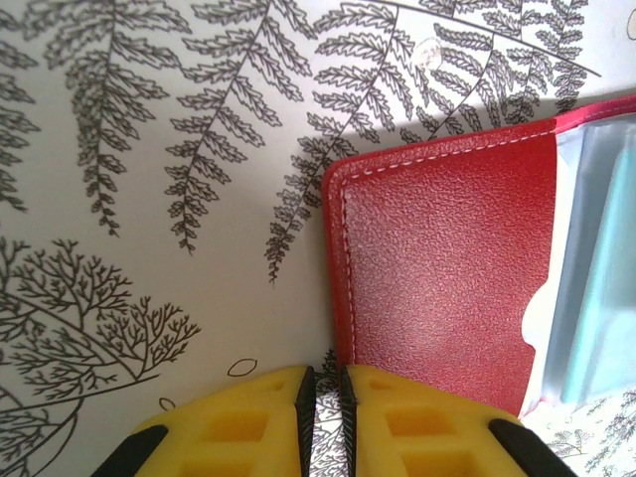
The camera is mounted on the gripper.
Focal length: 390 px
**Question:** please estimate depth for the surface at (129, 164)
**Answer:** About 6.1 cm

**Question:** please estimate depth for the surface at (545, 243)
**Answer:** About 10.3 cm

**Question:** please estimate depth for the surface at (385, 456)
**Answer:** About 5.4 cm

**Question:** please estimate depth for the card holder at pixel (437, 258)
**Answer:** About 9.0 cm

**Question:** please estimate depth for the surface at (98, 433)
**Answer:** About 7.4 cm

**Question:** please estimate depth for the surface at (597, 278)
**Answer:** About 11.6 cm

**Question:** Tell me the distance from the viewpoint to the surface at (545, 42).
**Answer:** About 8.9 cm

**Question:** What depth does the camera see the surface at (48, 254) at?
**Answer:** About 6.0 cm

